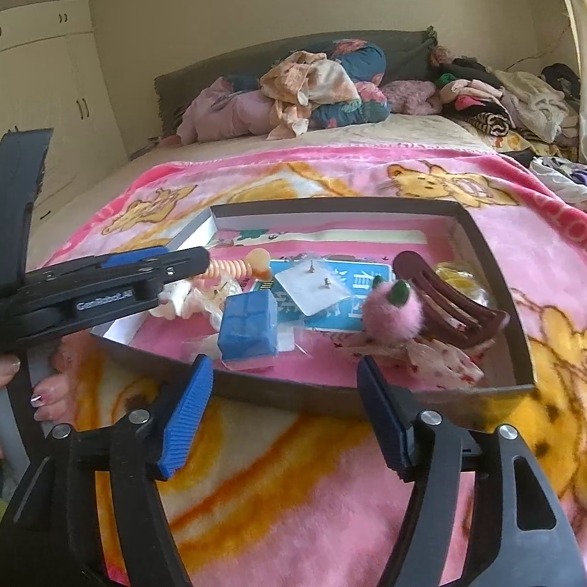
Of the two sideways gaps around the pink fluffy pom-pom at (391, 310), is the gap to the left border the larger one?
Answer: yes
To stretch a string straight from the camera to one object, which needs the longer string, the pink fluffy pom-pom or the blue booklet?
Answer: the blue booklet
